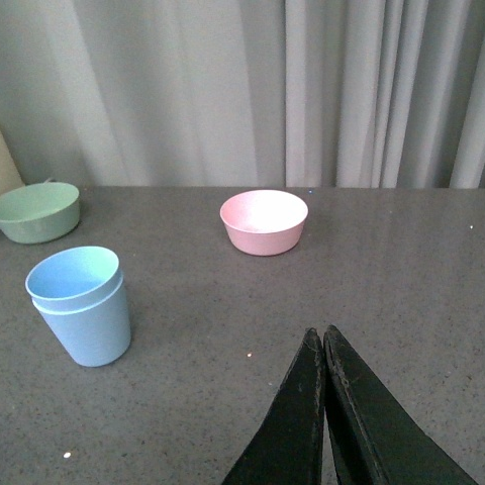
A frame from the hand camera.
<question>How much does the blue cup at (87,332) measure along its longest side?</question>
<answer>11.4 cm.</answer>
